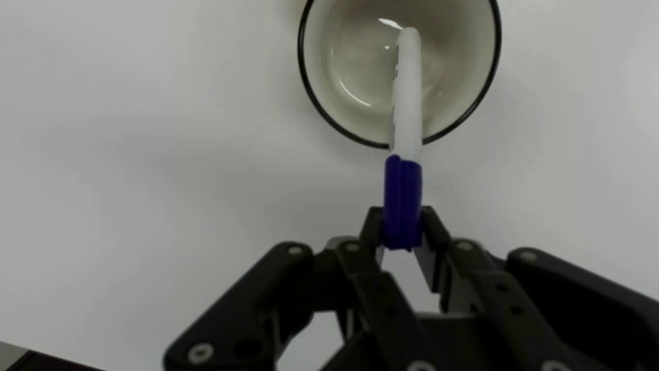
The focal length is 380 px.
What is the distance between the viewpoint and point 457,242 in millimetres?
130

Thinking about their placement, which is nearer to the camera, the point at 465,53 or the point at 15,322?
the point at 465,53

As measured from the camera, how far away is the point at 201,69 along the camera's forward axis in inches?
10.77

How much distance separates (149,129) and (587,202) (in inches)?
13.30

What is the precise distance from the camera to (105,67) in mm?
278

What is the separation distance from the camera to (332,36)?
25.7 centimetres

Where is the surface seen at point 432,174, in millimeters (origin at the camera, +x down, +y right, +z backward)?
(-10, 77, -287)

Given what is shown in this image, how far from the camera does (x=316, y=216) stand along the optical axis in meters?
0.303

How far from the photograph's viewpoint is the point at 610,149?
0.272 meters

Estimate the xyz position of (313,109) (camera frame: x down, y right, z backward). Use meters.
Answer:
(-0.057, -0.013, -0.277)

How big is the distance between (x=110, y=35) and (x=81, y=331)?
0.880ft

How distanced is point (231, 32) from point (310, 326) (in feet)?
0.718

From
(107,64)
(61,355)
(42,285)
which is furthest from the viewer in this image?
(61,355)

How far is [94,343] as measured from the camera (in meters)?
0.357

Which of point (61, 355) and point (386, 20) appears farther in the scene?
point (61, 355)

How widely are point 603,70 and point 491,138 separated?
8.3cm

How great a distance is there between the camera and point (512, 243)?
0.300m

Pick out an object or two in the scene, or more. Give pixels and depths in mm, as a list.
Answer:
- marker [405, 138]: 172 mm
